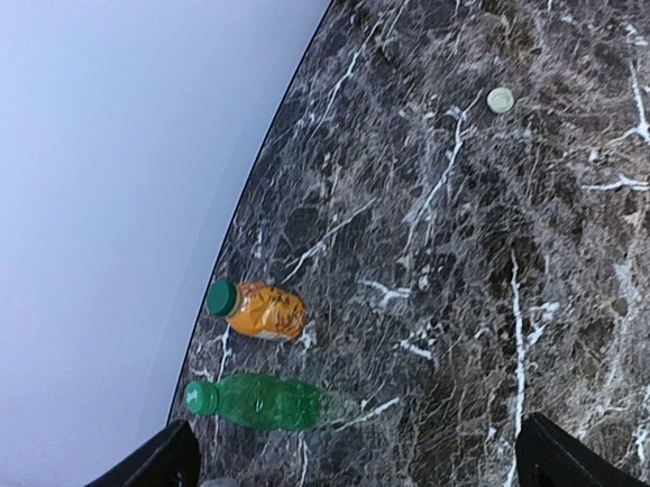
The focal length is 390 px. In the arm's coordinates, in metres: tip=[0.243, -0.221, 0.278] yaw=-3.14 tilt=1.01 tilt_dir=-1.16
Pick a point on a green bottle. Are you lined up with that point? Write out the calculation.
Green bottle: at (253, 401)
Where the gripper would land if it went straight down: (521, 415)
Offset right in the image ≈ -0.221 m
Offset up in the image ≈ 0.023 m
Image right, in the arm's axes = (cos(yaw), sin(yaw)) = (cos(-3.14), sin(-3.14)) = (-1.000, -0.002)
Image up, in the arm's axes = (-sin(yaw), cos(yaw)) = (0.002, -1.000)
Move = offset right × image right + offset up × image up = -0.221 × (-1.000, -0.002) + 0.023 × (0.002, -1.000) = (0.221, -0.023) m
Target = tip + move = (0.243, -0.221) + (0.221, -0.023) = (0.464, -0.244) m
Length of the move = √(0.221² + (-0.023)²) = 0.222 m
Lined up (within 0.02 m)? 0.222 ≥ 0.02, so no
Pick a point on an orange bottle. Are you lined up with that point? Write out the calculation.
Orange bottle: at (257, 312)
Where the gripper would land if it went straight down: (521, 415)
Offset right in the image ≈ -0.250 m
Offset up in the image ≈ 0.123 m
Image right, in the arm's axes = (cos(yaw), sin(yaw)) = (cos(-3.14), sin(-3.14)) = (-1.000, -0.002)
Image up, in the arm's axes = (-sin(yaw), cos(yaw)) = (0.002, -1.000)
Move = offset right × image right + offset up × image up = -0.250 × (-1.000, -0.002) + 0.123 × (0.002, -1.000) = (0.250, -0.122) m
Target = tip + move = (0.243, -0.221) + (0.250, -0.122) = (0.493, -0.343) m
Length of the move = √(0.250² + (-0.122)²) = 0.278 m
Lined up (within 0.02 m)? 0.278 ≥ 0.02, so no
